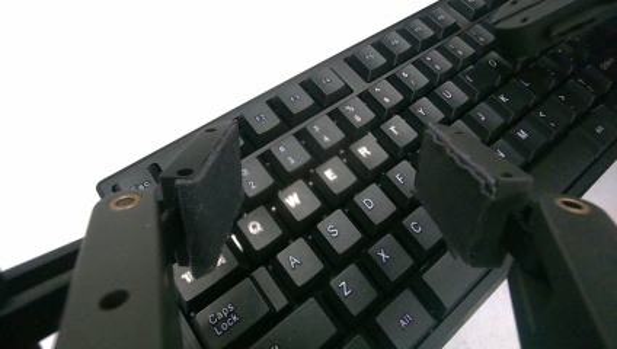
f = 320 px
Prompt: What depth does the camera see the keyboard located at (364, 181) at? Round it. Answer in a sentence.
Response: I'd say 0.13 m.

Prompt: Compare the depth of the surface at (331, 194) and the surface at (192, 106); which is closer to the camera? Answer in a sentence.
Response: It's the surface at (331, 194).

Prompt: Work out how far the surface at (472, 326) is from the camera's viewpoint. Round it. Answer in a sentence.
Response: It's roughly 0.13 m from the lens.

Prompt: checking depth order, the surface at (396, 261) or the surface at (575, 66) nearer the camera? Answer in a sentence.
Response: The closer one is the surface at (396, 261).

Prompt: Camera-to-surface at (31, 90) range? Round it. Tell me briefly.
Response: 0.16 m, roughly.

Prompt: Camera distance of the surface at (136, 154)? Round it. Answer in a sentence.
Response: The camera is 0.15 m from the surface at (136, 154).

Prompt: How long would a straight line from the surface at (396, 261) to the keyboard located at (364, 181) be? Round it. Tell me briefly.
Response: Around 0.04 m.

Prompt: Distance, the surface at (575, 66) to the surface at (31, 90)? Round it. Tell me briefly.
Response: Best guess: 0.29 m.

